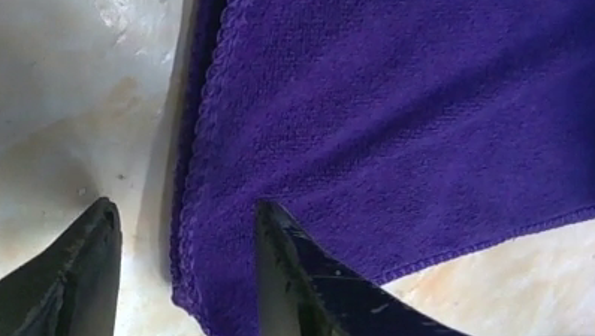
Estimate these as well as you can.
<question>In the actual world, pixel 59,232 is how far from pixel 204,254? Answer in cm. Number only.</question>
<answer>3.8</answer>
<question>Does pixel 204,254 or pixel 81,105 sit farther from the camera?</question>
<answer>pixel 204,254</answer>
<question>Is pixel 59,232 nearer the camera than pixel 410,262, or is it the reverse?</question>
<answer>pixel 59,232</answer>
